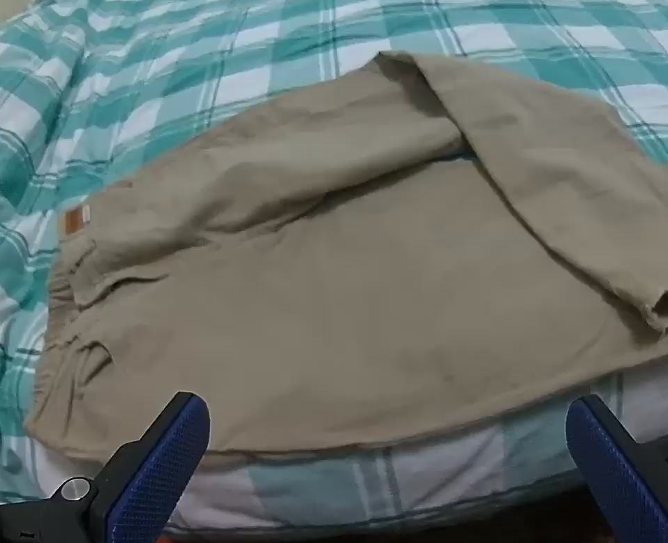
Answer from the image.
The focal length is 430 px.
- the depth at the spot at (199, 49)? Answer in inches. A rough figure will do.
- about 25 in
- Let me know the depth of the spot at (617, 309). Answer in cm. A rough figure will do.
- about 25 cm
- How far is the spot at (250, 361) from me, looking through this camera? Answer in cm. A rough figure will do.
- about 31 cm
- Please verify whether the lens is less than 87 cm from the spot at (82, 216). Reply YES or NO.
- YES
